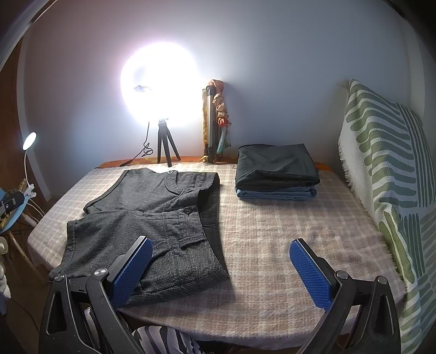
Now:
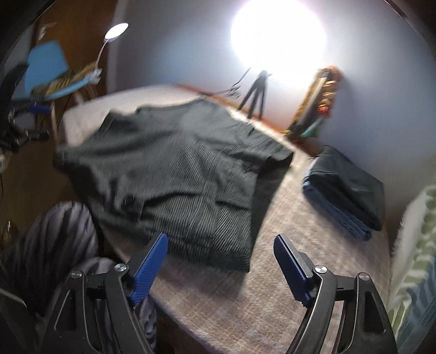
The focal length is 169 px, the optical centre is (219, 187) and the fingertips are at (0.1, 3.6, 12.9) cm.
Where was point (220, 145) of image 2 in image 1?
[160, 205]
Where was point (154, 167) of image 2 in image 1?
[126, 249]
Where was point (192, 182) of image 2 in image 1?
[158, 246]
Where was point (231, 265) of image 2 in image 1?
[214, 281]
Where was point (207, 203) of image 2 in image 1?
[176, 253]
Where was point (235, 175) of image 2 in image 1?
[183, 222]
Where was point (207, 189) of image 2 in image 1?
[170, 244]
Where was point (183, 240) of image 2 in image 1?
[176, 285]
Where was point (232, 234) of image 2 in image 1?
[203, 262]
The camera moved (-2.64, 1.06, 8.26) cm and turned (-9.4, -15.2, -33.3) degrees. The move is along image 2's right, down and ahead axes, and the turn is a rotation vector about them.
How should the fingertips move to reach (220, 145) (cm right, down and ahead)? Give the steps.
Match in image 1: (160, 205)
Lens distortion: small
With the camera's turn undone = (160, 205) rotated by (9.4, 15.2, 33.3) degrees = (212, 157)
Shift in y = 157 - 145 = 12 px
Pixels from centre = 157 - 187 = -30 px
Depth = (focal length * move down - pixels from centre * move ahead) / shift = (169 * 1.06 - (-30) * 8.26) / 12 = (179.14 - (-247.8)) / 12 = 426.94 / 12 = 35.6 cm
Right of the camera ~ 0.3 cm
Down from the camera ~ -9.0 cm
From the fingertips = (right, down, depth) - fingertips = (0.3, -9.0, 35.6) - (0.1, 3.6, 12.9) = (0.2, -12.6, 22.7) cm
Would the fingertips close on that exact spot? no
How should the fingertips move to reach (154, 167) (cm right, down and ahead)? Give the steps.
Match in image 1: (126, 249)
Lens distortion: too large to triangulate
Depth ~ 26.6 cm
Right of the camera ~ -10.8 cm
Down from the camera ~ -3.5 cm
From the fingertips = (right, down, depth) - fingertips = (-10.8, -3.5, 26.6) - (0.1, 3.6, 12.9) = (-10.9, -7.1, 13.7) cm
Would the fingertips close on that exact spot? no
